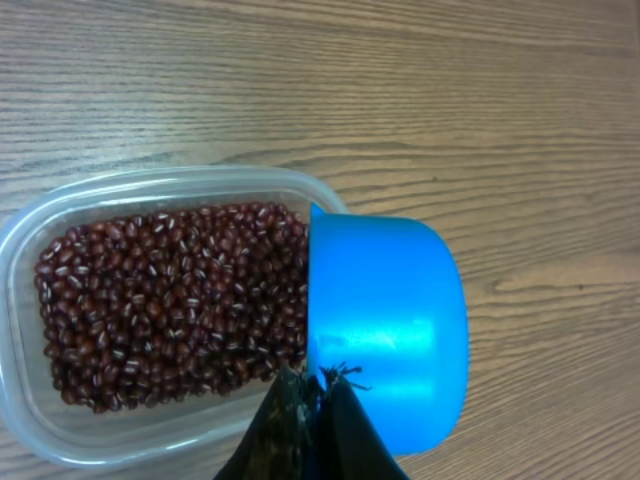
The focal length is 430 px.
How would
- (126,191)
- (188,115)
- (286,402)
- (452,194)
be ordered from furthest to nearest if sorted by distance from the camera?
(452,194) > (188,115) > (126,191) > (286,402)

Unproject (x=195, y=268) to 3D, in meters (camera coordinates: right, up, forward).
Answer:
(-0.060, -0.014, 0.210)

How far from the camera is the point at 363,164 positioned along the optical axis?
0.997 ft

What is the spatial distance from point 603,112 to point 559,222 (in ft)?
0.423

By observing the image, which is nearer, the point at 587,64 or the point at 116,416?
the point at 116,416

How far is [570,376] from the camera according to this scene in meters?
0.390

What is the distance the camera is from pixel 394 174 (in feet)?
1.031

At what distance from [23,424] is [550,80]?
445 millimetres

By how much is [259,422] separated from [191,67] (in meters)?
0.238

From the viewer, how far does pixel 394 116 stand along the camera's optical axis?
315 millimetres

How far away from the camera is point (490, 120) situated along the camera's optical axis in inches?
14.00

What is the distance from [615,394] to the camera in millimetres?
417

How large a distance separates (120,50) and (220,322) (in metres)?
0.162

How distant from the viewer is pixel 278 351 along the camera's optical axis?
21.6 centimetres

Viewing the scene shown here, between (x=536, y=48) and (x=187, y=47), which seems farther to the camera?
(x=536, y=48)

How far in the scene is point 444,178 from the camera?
0.334 m

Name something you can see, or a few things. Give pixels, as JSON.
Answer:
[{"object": "clear plastic tub", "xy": [8, 267]}, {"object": "small blue plastic scoop", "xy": [387, 332]}]

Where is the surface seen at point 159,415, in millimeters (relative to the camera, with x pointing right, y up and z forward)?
(-74, -81, 199)
